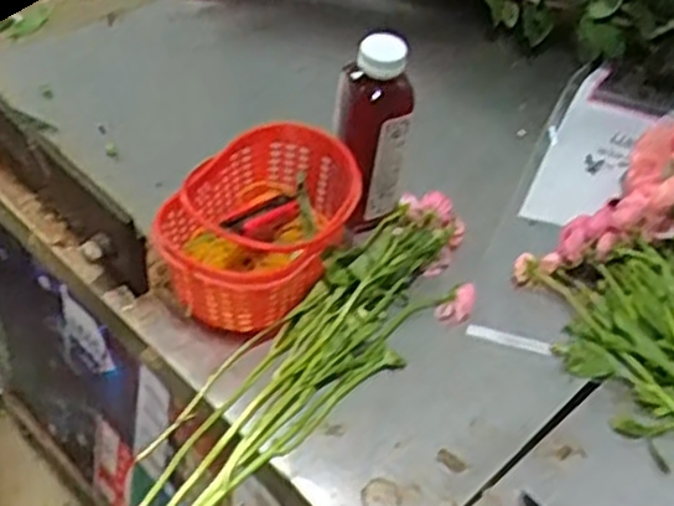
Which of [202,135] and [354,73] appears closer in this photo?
[354,73]

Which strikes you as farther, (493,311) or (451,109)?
(451,109)

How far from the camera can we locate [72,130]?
991 millimetres

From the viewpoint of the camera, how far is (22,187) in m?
0.910

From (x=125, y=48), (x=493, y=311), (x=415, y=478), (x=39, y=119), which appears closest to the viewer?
(x=415, y=478)

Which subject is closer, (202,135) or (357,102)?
(357,102)

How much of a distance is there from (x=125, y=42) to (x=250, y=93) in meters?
0.179

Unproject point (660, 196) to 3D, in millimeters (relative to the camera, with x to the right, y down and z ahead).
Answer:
(326, -57, 900)

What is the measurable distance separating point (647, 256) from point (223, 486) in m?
0.470

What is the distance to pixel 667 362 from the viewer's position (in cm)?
81.5

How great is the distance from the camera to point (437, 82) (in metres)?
1.190

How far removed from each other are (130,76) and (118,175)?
0.204m

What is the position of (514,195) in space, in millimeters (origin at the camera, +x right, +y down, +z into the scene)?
(201, -65, 1010)

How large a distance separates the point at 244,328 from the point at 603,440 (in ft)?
1.073

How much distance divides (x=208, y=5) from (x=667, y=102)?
627 millimetres

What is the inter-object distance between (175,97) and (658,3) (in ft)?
2.128

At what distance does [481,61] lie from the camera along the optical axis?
122.0 centimetres

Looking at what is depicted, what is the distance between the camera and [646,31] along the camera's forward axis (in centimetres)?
119.0

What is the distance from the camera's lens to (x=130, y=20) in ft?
3.770

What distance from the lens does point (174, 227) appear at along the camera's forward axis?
792 millimetres

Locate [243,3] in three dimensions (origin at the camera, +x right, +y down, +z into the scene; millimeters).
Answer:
(-129, -344, 1228)

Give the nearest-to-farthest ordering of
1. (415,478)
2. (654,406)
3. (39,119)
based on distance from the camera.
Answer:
(415,478)
(654,406)
(39,119)

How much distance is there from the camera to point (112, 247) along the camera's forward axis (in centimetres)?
79.2
